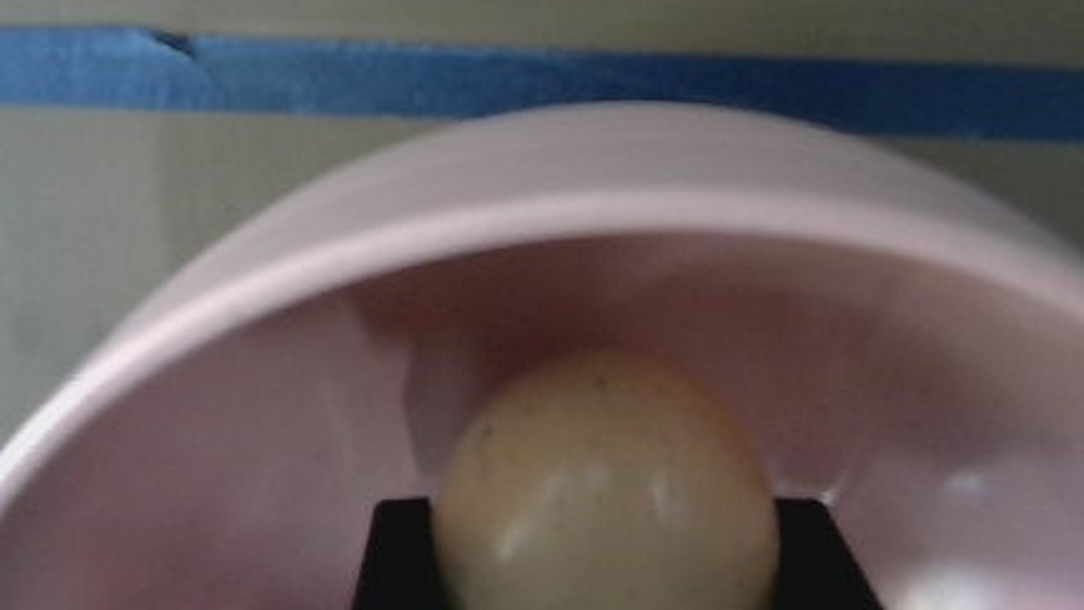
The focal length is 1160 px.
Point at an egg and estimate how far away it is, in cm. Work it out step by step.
Pixel: (605, 505)
Opposite edges: (437, 549), (776, 549)
Apparent size = 776 - 437 = 339 px
True size ~ 3.8 cm
Depth = focal length * true size / apparent size = 1160 * 3.8 / 339 = 13.0 cm
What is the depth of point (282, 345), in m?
0.136
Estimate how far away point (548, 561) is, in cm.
12.4
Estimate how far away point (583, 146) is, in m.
0.098
